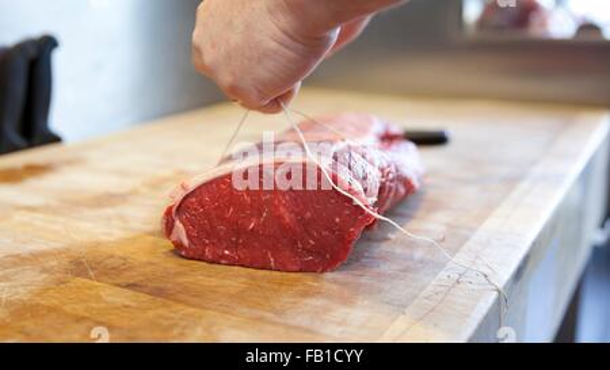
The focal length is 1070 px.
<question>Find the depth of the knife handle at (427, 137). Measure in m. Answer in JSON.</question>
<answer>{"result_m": 1.360}</answer>
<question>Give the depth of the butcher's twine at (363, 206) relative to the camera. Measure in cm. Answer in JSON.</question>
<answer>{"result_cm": 88.4}</answer>
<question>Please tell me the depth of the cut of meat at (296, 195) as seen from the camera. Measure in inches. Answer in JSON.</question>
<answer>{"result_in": 35.3}</answer>
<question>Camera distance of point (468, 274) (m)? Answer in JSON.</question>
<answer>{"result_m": 0.876}</answer>
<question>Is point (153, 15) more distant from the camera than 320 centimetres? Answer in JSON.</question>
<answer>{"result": false}</answer>
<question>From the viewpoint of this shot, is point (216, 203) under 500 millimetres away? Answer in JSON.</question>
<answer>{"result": false}</answer>
